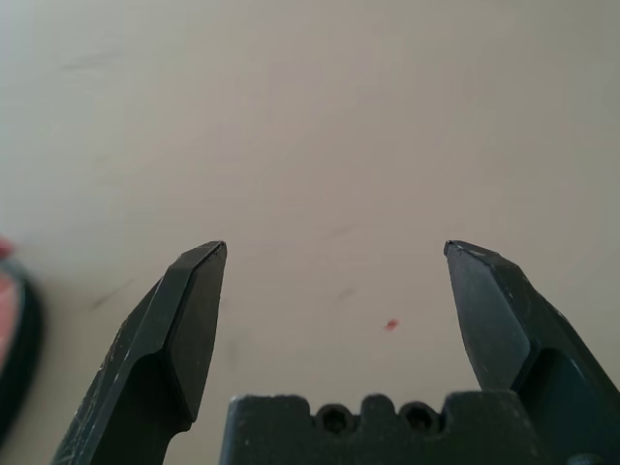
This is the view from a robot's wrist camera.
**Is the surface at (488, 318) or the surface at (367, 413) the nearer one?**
The surface at (367, 413)

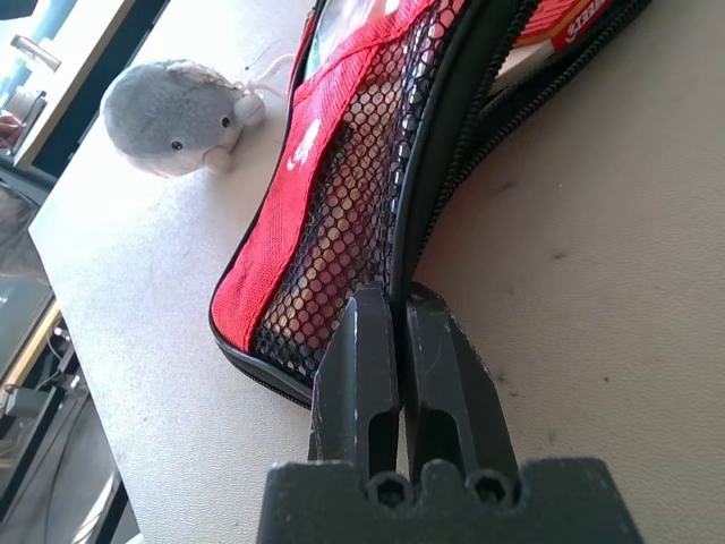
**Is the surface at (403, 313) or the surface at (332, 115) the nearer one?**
The surface at (403, 313)

